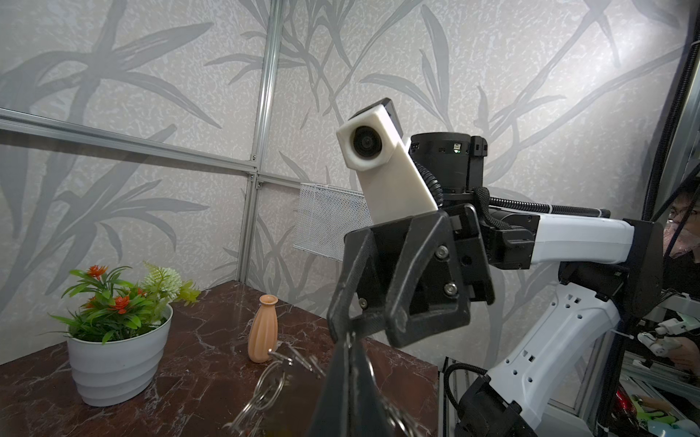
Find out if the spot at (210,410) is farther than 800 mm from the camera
No.
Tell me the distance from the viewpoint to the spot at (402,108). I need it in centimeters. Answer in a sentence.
The spot at (402,108) appears at a camera distance of 70.0 cm.
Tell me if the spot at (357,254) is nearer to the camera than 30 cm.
Yes.
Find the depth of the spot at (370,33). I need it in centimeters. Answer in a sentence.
Measured from the camera, the spot at (370,33) is 72.5 cm away.
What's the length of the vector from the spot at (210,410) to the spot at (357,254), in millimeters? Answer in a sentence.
The estimated distance from the spot at (357,254) to the spot at (210,410) is 447 mm.
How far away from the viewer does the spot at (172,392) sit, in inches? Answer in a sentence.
From the lens, the spot at (172,392) is about 16.8 in away.
